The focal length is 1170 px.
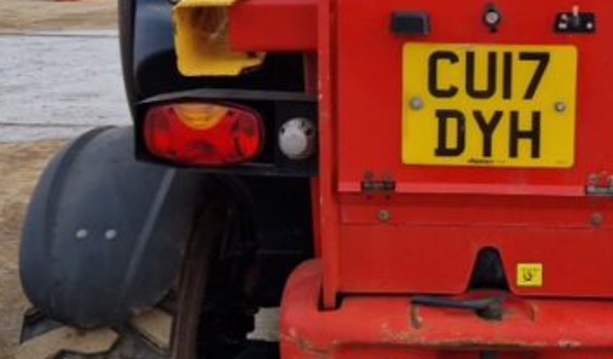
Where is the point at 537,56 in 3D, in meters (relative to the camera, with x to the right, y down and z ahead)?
(0.46, -0.24, 2.28)

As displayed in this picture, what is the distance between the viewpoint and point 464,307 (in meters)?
2.41

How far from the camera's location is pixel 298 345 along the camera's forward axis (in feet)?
7.98

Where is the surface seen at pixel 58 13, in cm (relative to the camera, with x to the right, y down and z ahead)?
(-439, -297, 2115)

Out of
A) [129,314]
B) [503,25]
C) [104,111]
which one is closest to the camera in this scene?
[503,25]

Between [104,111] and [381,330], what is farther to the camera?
[104,111]

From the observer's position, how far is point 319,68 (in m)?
2.33

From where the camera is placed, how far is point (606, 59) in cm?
227

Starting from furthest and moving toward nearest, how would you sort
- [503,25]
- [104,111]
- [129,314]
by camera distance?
[104,111], [129,314], [503,25]

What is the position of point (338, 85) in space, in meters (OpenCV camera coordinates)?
(0.06, -0.19, 2.36)

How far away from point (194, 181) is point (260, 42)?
57cm

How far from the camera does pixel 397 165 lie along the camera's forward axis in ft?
7.79

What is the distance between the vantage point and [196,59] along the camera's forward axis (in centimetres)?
252

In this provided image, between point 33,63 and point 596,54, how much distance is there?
11.9 m

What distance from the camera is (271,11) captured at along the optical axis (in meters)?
2.43

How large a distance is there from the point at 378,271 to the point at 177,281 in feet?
1.79

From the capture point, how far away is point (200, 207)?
2.92 meters

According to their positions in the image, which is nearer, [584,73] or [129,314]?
[584,73]

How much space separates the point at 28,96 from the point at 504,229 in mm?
9289

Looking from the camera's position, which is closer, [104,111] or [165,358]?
[165,358]

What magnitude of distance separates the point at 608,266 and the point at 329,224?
1.94ft

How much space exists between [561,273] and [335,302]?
0.48m

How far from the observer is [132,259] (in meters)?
2.71
